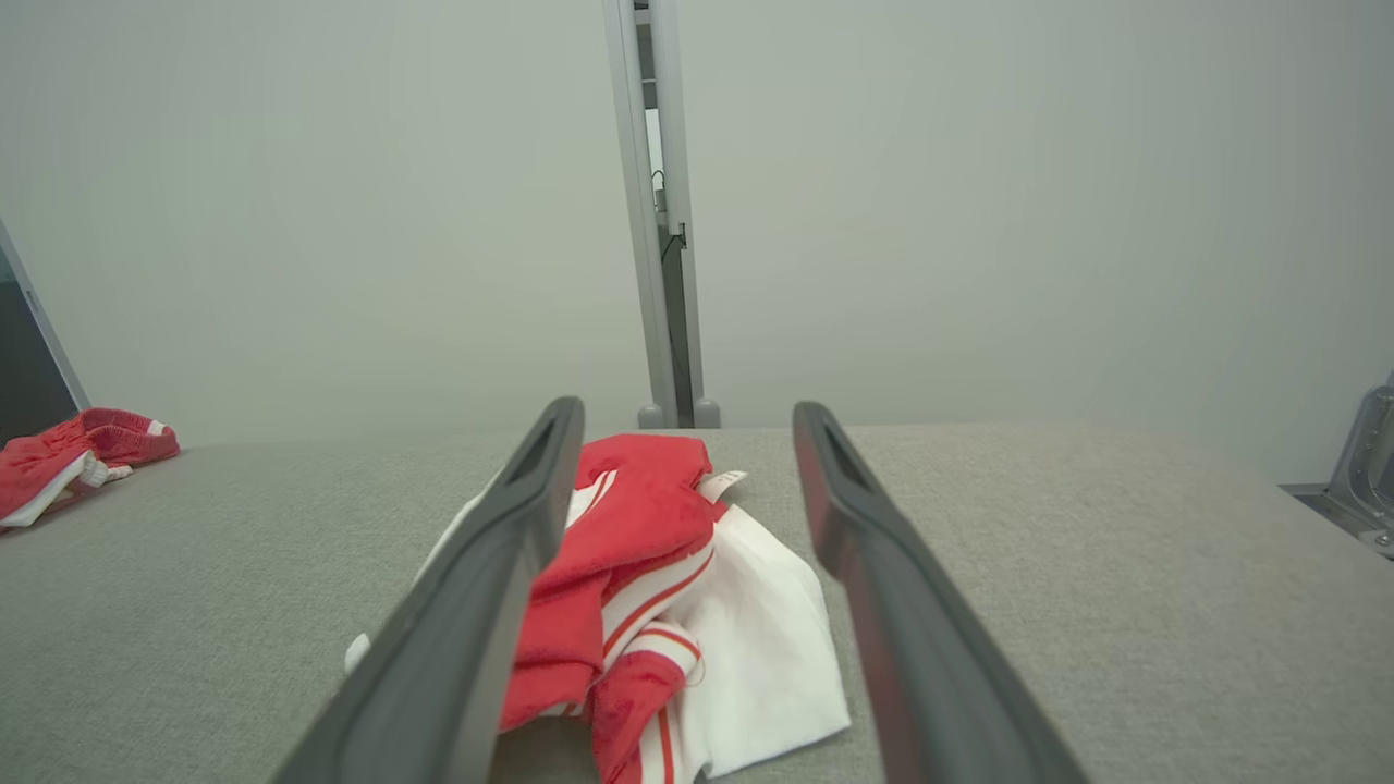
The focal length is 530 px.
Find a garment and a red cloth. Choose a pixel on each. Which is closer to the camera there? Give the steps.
Garment: pixel (99, 461), depth ~ 45.1 cm
Red cloth: pixel (636, 546), depth ~ 21.0 cm
Depths: 21.0 < 45.1
Closer to the camera: red cloth
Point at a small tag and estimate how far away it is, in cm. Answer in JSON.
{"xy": [719, 480], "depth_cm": 34.4}
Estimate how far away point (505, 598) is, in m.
0.07
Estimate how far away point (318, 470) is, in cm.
44.3
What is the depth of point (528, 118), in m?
0.66
